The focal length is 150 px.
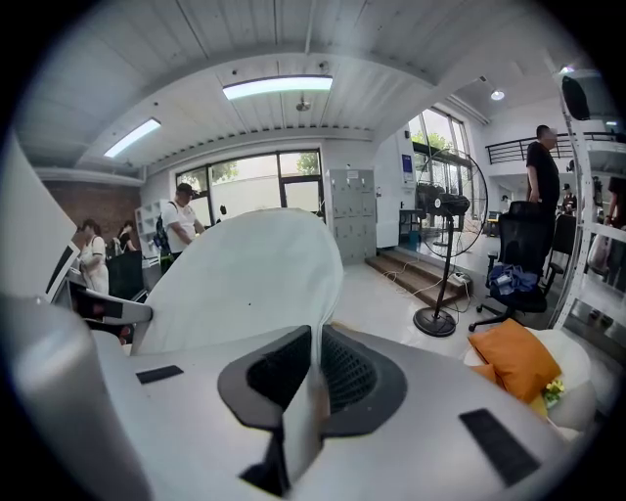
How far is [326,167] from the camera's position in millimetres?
3515

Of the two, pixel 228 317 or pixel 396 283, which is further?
pixel 396 283

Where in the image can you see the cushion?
(514, 365)

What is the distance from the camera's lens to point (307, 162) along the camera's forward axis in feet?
12.100

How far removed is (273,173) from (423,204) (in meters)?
4.539

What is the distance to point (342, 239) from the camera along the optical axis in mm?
3435

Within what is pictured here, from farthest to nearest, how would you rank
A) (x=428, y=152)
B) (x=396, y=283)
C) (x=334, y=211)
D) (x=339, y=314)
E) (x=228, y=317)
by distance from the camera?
(x=428, y=152)
(x=334, y=211)
(x=396, y=283)
(x=339, y=314)
(x=228, y=317)

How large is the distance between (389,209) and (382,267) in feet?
5.035

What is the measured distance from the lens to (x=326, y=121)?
9.303 ft

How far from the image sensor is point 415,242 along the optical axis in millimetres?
3680

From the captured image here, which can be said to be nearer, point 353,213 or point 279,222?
point 279,222

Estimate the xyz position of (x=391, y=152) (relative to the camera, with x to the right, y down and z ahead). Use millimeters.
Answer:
(2164, -2898, 3594)

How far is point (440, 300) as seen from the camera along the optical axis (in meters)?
1.297

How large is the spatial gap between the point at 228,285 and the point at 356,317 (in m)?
1.818

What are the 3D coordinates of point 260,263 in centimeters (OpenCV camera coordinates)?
(-6.9, 1.5, 17.2)

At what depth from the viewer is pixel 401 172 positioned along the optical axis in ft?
12.394

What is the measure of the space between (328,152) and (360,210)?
1.773 metres

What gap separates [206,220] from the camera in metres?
3.566
